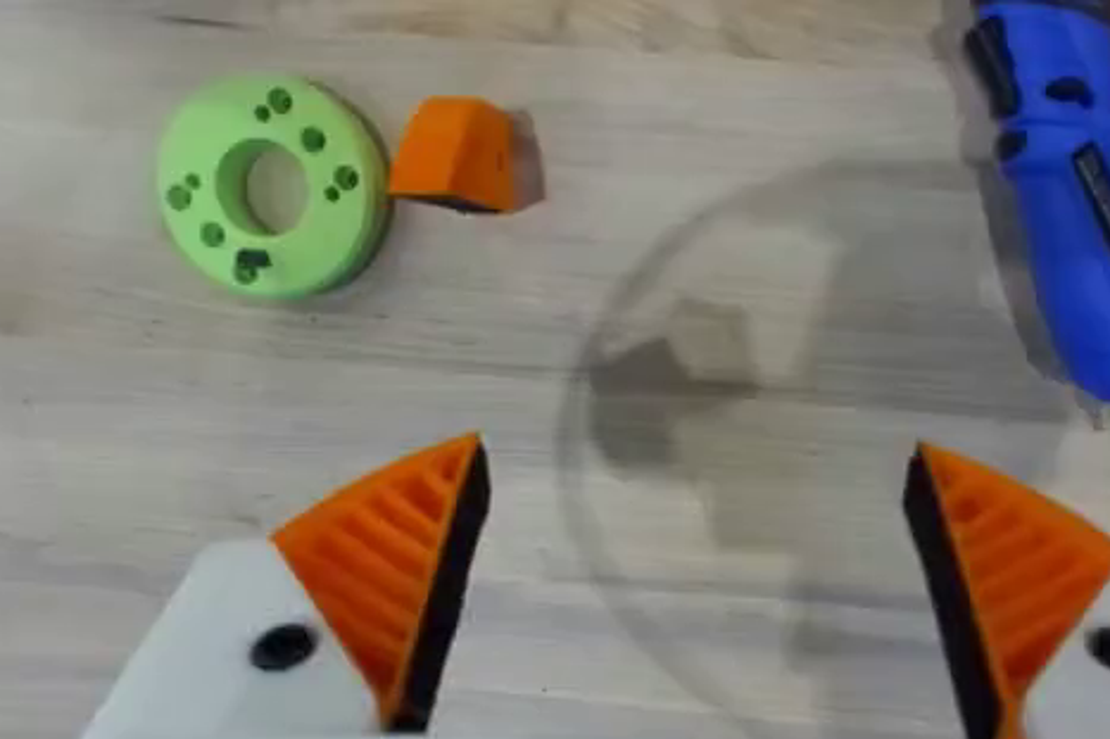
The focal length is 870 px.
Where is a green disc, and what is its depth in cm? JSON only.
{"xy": [250, 115], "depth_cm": 34.2}
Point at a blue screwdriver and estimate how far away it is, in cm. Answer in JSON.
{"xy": [1042, 46], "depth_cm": 30.8}
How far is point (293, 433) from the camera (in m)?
0.385
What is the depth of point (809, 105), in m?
0.351
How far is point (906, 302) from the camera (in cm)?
36.2
